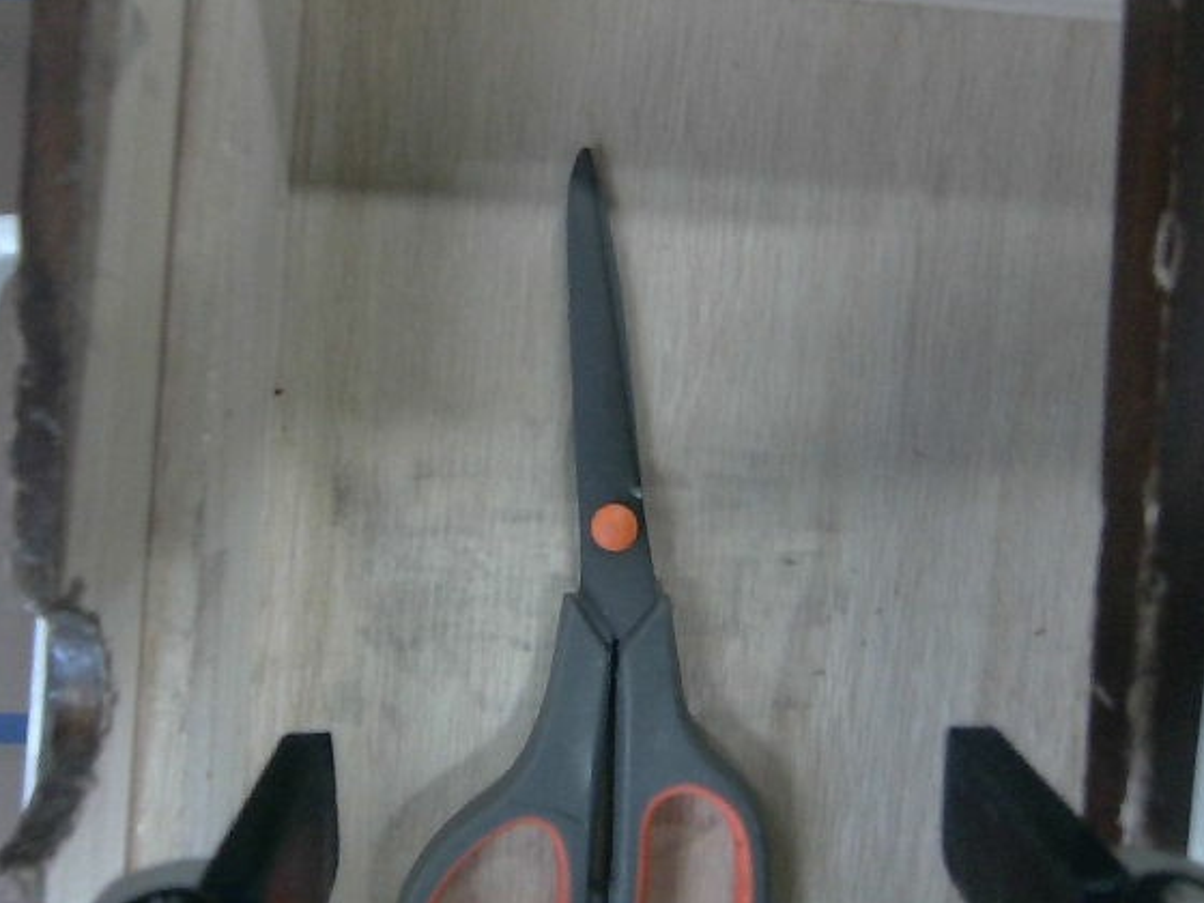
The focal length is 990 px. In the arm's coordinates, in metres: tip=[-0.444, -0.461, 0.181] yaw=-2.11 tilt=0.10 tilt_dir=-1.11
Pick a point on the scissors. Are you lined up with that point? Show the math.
Scissors: at (615, 747)
Going straight down, the gripper lands at: (602, 658)
Gap right in the image ≈ 0.003 m
Gap up in the image ≈ -0.018 m
Image right, in the arm's axes = (cos(yaw), sin(yaw)) = (cos(-2.11), sin(-2.11)) = (-0.513, -0.858)
Image up, in the arm's axes = (-sin(yaw), cos(yaw)) = (0.858, -0.513)
Move = gap right · image right + gap up · image up = 0.003 · (-0.513, -0.858) + (-0.018) · (0.858, -0.513) = (-0.017, 0.007) m
Goal = tip + move = (-0.444, -0.461) + (-0.017, 0.007) = (-0.461, -0.454) m
Distance to move = √((-0.017)² + 0.007²) = 0.018 m
Lined up (within 0.02 m)? 0.018 < 0.02, so yes
